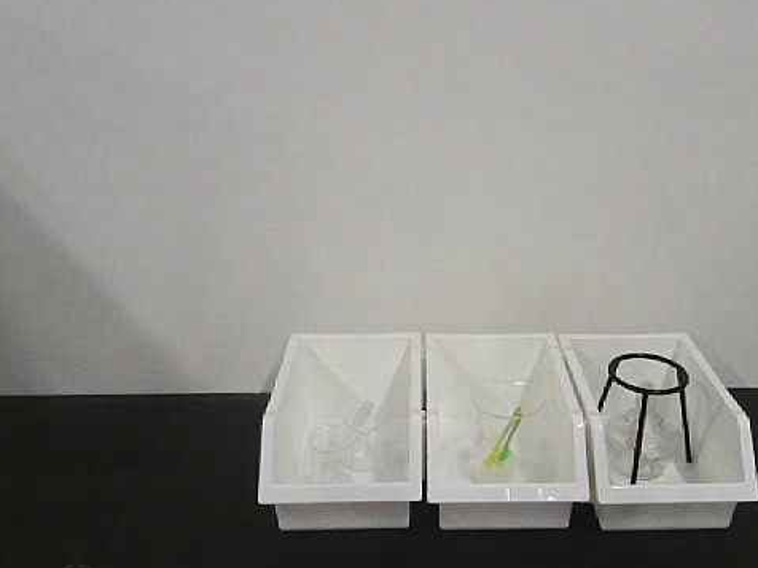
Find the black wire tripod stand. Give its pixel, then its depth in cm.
(613, 381), 92.7 cm
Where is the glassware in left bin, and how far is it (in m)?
(346, 452), 0.854 m
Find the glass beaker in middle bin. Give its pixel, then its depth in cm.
(502, 419), 94.0 cm
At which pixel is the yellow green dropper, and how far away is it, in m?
(500, 454), 0.858 m
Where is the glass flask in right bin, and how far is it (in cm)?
(661, 462), 86.6 cm
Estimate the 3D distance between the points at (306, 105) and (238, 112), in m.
0.08
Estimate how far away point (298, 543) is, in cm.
77.0
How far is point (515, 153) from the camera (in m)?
0.90
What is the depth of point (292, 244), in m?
0.94
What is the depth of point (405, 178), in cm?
91.0
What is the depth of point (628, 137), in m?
0.90
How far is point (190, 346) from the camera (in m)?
0.99
